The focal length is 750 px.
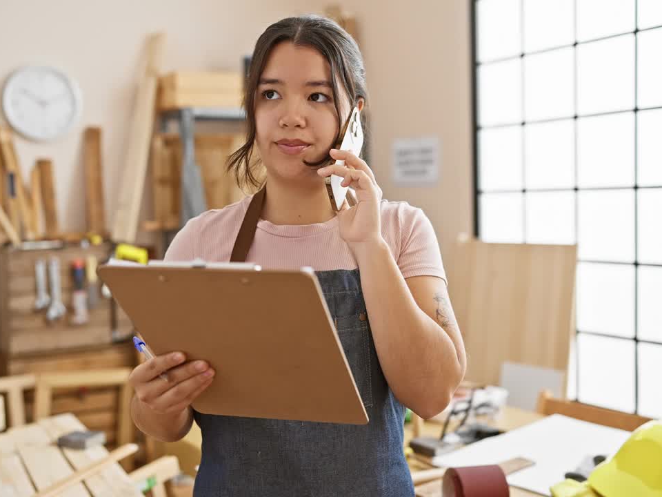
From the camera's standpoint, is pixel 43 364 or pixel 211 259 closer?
pixel 211 259

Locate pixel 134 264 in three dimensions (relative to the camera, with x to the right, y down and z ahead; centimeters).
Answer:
(-26, 2, 98)

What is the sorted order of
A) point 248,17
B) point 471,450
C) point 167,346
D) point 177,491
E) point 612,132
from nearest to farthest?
point 167,346
point 471,450
point 177,491
point 612,132
point 248,17

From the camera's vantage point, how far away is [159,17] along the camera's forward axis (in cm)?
442

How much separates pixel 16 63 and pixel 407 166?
2.24 metres

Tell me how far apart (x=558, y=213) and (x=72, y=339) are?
8.37 ft

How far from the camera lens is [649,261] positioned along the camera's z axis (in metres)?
3.38

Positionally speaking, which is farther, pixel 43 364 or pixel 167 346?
pixel 43 364

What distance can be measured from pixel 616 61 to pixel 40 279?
295 centimetres

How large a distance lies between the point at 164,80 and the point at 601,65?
232cm

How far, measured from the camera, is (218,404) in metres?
1.11

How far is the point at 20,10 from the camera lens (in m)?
4.02

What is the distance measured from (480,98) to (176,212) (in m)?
1.84

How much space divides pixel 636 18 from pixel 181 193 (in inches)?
96.7

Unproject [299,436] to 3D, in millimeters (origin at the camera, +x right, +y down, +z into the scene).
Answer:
(-53, 317, 1258)

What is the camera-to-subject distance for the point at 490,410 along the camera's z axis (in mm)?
2409

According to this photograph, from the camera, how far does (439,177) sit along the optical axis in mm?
4162

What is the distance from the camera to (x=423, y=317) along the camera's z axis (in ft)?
3.79

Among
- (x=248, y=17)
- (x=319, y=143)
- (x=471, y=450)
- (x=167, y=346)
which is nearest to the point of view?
(x=167, y=346)

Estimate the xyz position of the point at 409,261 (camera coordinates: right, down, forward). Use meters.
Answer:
(0.13, 0.02, 1.27)

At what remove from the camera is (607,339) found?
359cm

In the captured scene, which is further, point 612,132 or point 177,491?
point 612,132

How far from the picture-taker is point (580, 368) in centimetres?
373
